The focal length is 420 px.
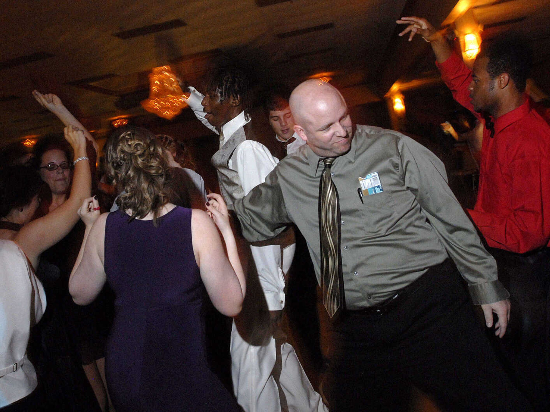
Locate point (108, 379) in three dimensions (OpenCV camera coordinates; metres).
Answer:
(-0.57, 0.60, 1.48)

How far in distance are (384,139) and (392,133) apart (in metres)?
0.04

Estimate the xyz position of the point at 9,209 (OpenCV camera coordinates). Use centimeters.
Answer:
(-121, 1, 196)

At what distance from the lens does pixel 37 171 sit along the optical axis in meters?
2.38

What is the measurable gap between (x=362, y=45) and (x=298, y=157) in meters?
6.05

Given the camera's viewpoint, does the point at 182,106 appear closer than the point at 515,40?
No

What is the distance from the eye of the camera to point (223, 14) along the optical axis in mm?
4845

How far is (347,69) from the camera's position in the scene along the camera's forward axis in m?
8.68

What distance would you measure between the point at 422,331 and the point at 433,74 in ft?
31.0

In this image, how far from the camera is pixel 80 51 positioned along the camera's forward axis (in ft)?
17.3

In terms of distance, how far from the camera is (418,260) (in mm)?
1538

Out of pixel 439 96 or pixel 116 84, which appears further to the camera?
pixel 439 96

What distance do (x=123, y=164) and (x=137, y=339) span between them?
606 millimetres

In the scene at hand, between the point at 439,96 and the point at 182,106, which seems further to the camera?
the point at 439,96

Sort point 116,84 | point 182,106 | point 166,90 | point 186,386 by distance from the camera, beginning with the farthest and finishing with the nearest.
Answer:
point 116,84 > point 182,106 > point 166,90 > point 186,386

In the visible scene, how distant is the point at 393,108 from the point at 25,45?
24.4 ft

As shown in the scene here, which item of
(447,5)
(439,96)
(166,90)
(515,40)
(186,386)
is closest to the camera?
(186,386)

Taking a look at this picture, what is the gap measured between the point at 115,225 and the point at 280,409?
48.2 inches

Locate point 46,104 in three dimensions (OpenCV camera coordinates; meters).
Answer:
(-1.23, -0.54, 2.31)

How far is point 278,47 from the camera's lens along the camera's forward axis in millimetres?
6426

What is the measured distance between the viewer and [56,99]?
2308mm

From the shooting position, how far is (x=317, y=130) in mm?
1554

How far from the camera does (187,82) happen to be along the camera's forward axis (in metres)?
7.29
